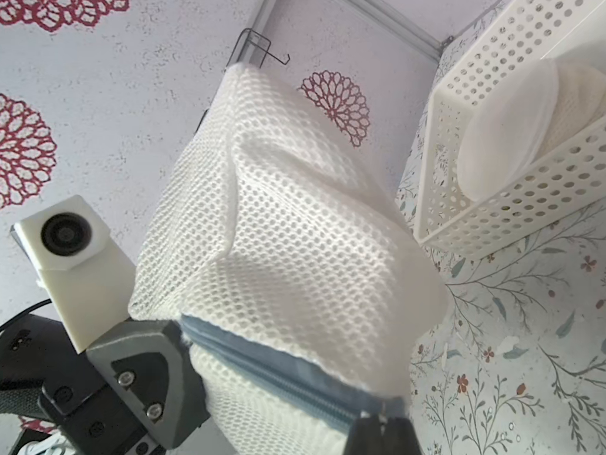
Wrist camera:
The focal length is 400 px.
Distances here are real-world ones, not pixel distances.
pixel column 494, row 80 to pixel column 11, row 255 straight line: 772 mm
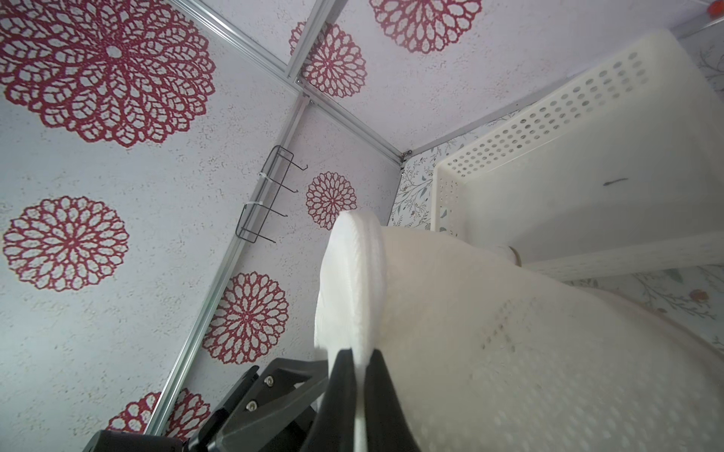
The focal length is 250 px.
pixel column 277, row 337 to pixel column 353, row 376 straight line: 676 mm
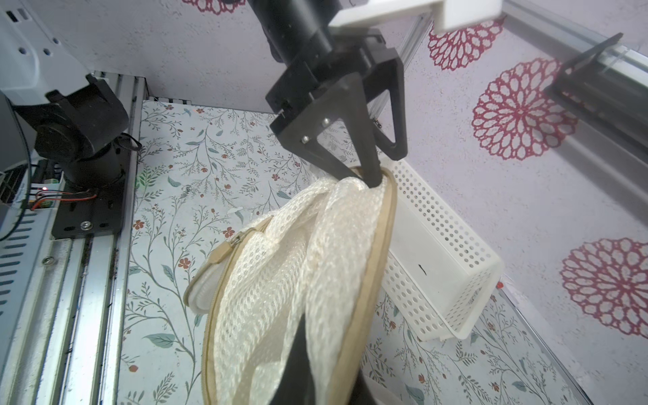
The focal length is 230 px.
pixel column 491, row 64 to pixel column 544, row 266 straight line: 474 mm
